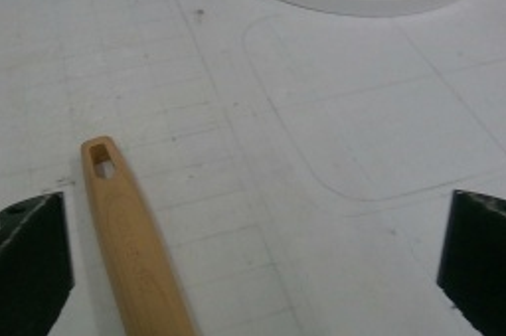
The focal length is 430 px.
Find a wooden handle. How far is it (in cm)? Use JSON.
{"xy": [149, 301], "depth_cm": 14.9}
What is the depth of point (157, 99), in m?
0.230
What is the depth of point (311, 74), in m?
0.242
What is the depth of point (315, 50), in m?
0.253
